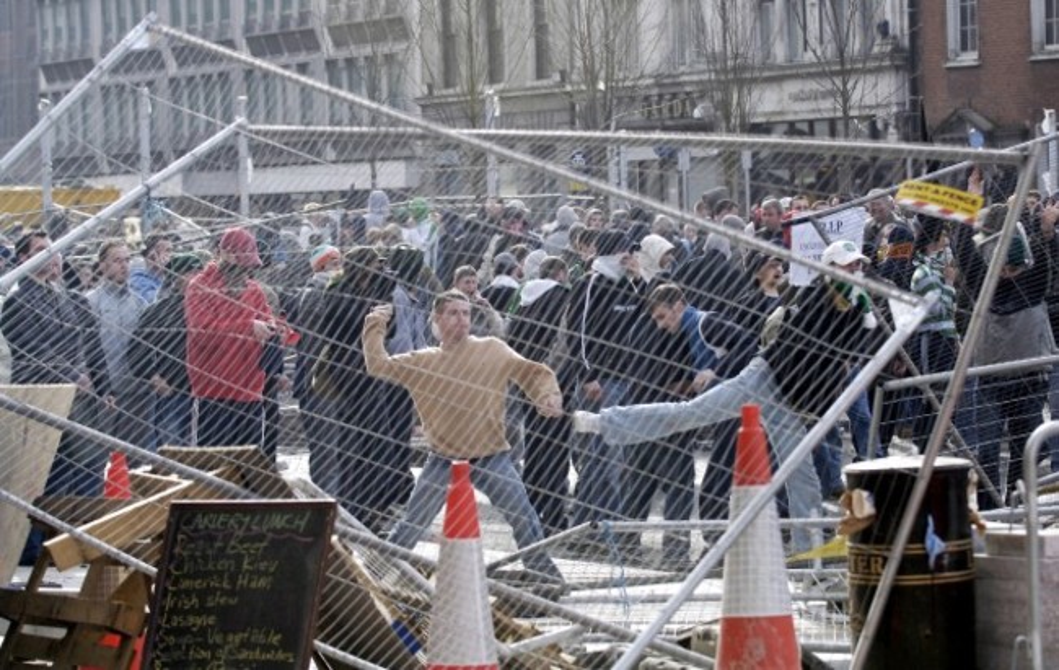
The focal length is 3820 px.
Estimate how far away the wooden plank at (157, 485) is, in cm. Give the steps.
Edge pixels: (130, 478), (184, 483)
Physical size ≈ 21.2 cm
Apparent size = √((184 − 130)² + (483 − 478)²) = 54 px
Depth = focal length × physical size ÷ apparent size = 3820 × 21.2 ÷ 54 = 1499.7 cm
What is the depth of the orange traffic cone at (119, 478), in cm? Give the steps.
Edge pixels: (117, 451), (117, 500)
Physical size ≈ 22.4 cm
Apparent size = 500 − 451 = 49 px
Depth = focal length × physical size ÷ apparent size = 3820 × 22.4 ÷ 49 = 1746.3 cm
